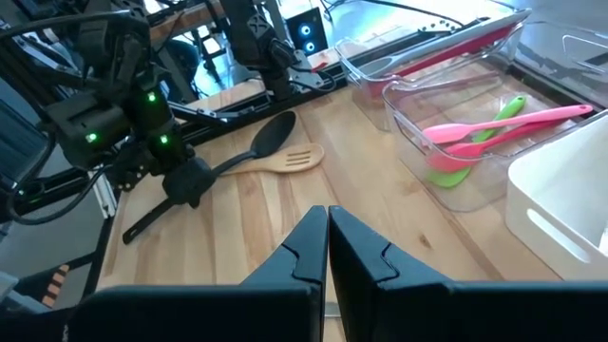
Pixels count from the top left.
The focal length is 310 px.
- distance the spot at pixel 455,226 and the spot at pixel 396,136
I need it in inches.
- 6.8 inches
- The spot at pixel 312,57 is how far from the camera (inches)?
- 29.5 inches
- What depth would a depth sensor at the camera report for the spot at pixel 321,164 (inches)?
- 19.3 inches
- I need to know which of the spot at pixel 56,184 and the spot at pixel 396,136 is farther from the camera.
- The spot at pixel 56,184
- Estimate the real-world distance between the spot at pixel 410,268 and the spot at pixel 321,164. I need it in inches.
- 16.9 inches
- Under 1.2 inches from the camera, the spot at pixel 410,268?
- No
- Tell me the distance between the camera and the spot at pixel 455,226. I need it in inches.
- 14.2 inches
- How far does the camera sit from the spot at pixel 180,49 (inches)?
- 64.0 inches
